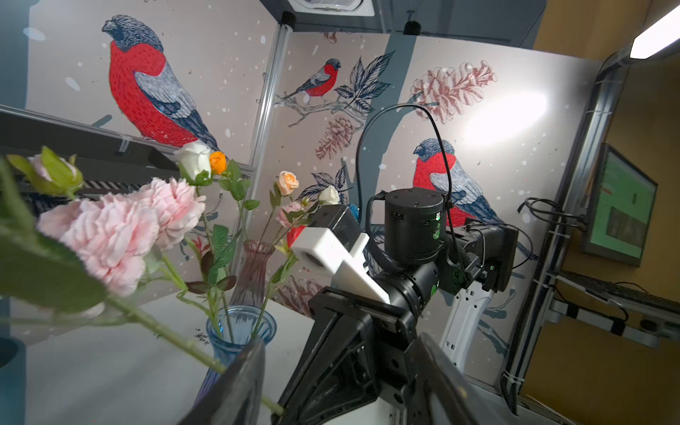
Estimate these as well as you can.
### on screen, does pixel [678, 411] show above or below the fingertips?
In the camera image, pixel [678, 411] is below the fingertips.

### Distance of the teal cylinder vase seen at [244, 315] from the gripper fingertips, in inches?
The gap is 14.2 inches.

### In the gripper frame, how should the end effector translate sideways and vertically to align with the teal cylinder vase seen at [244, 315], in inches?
It's 6.0 inches to the left and 9.4 inches down in the gripper's frame.

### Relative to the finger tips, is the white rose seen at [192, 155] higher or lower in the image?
The white rose seen at [192, 155] is higher in the image.

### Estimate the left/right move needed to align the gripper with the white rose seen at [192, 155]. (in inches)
About 8.2 inches to the left, I think.

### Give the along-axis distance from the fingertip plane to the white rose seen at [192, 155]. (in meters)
Around 0.284 meters to go.

